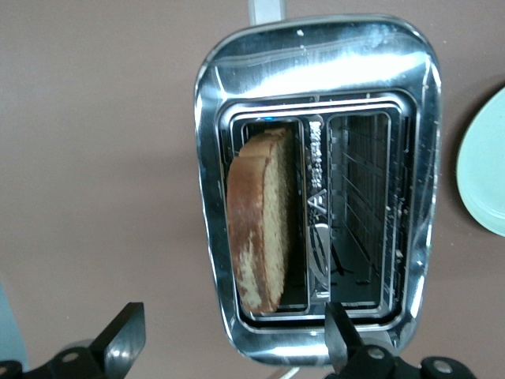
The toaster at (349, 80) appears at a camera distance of 0.174 m.
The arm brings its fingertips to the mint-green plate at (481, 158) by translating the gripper 0.274 m right, 0.086 m up and 0.197 m forward.
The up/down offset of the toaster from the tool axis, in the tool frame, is 0.125 m up.
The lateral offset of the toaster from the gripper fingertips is 0.065 m right.
